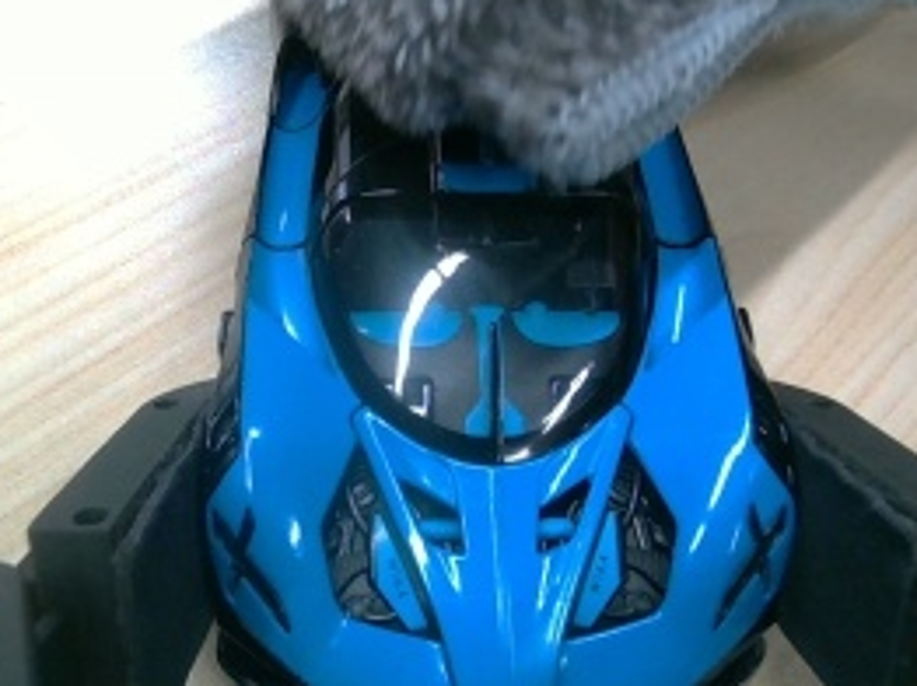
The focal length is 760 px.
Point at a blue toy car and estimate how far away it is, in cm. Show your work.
Position in the image: (498, 519)
Edge pixels: (217, 385), (793, 506)
Size in pixels = √((793 - 217)² + (506 - 385)²) = 589 px
Real size ≈ 6.1 cm
Depth = focal length · real size / size in pixels = 760 · 6.1 / 589 = 7.9 cm
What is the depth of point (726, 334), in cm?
8.4
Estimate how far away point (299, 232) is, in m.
0.089
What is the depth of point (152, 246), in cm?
13.2
